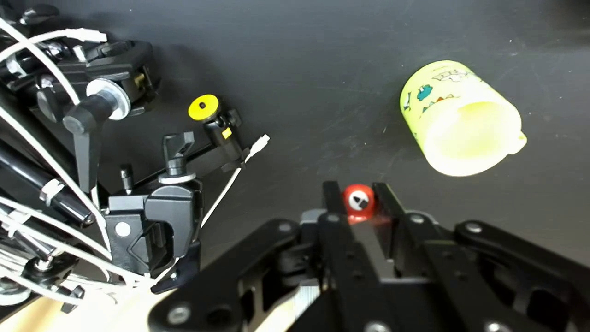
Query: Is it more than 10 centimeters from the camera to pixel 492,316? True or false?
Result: False.
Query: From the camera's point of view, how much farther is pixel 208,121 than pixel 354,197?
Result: Looks like 20.2 centimeters.
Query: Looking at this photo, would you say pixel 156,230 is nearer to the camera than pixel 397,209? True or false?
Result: False.
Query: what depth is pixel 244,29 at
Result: Roughly 34.6 centimeters from the viewpoint.
